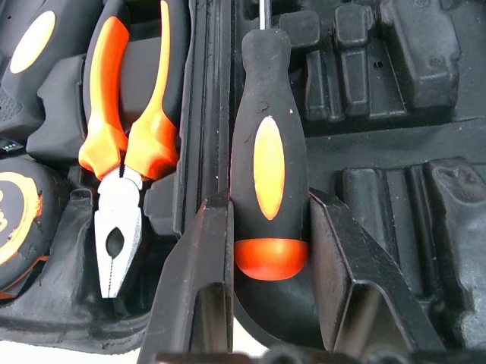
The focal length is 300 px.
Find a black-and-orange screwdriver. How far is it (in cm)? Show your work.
Pixel: (269, 174)
Endpoints: (232, 140), (304, 140)
Size in pixels = 304 - 232 = 72 px
Physical size ≈ 2.1 cm
Depth = focal length * physical size / size in pixels = 300 * 2.1 / 72 = 8.8 cm
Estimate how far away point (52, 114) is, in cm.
14.1
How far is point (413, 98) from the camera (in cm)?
11.2
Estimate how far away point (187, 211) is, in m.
0.109
